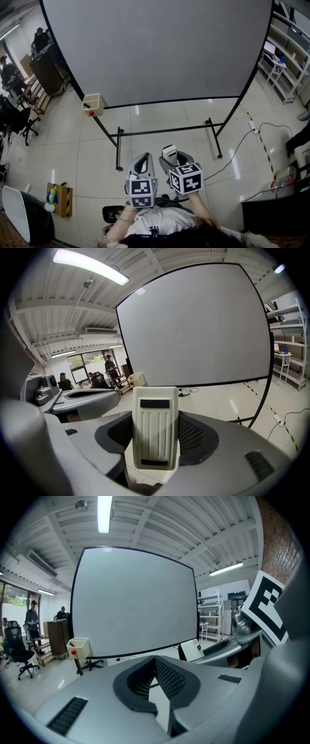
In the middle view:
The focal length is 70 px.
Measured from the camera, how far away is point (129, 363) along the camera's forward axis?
2.242ft

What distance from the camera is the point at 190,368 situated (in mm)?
460

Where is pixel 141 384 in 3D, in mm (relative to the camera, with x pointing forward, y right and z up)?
(628, -133, -113)

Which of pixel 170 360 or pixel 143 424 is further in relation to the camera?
pixel 170 360

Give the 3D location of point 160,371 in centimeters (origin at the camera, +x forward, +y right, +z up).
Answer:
(56.8, 2.9, 0.2)

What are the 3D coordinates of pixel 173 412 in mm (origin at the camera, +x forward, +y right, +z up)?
(67, 17, -41)

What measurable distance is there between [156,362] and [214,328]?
1.475ft

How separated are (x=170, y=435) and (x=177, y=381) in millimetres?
483

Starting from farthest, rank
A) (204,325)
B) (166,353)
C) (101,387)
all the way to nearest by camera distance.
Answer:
(101,387), (166,353), (204,325)

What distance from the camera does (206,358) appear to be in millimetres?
393

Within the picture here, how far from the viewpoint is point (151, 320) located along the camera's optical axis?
46.2 cm

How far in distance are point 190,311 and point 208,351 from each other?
0.263 m

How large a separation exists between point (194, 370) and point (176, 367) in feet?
0.380

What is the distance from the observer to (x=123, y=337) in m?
0.617

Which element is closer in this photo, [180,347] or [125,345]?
[180,347]

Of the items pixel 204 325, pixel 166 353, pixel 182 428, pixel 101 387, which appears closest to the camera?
pixel 182 428

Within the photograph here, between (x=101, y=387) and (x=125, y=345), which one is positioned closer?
(x=125, y=345)

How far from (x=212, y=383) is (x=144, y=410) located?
20.53 inches

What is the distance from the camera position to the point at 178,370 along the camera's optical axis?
499 millimetres

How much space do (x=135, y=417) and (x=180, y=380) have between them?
48.5 cm

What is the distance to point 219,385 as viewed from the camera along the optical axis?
0.395 m

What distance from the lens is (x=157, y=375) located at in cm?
58.8

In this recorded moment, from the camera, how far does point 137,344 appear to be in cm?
57.9
